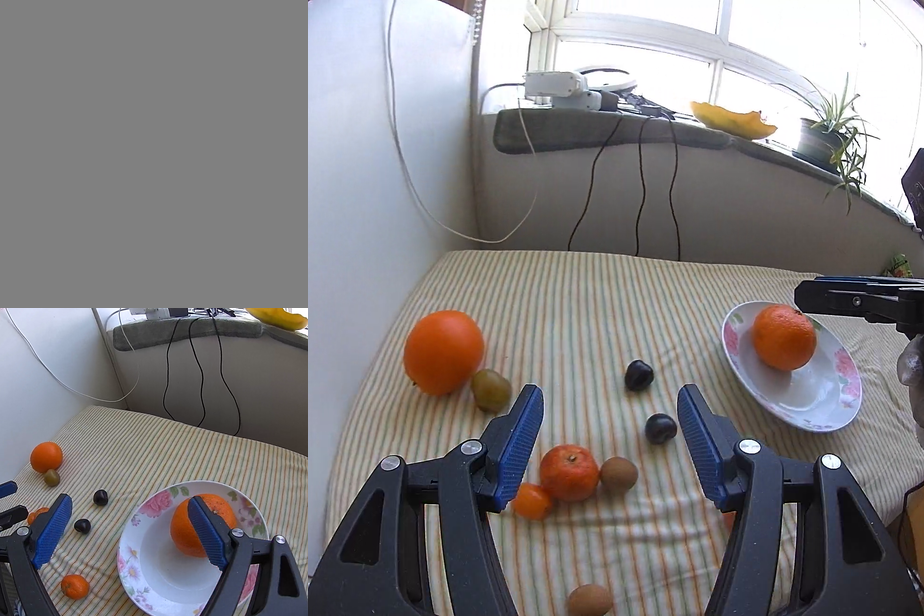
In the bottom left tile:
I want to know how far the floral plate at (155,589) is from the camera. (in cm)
15.1 centimeters
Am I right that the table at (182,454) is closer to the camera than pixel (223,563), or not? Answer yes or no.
No
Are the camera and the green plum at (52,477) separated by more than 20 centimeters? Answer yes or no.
Yes
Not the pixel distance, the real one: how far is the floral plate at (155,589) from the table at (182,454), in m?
0.213 meters
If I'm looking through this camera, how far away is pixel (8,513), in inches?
4.8 inches
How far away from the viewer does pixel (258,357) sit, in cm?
26.5 centimeters
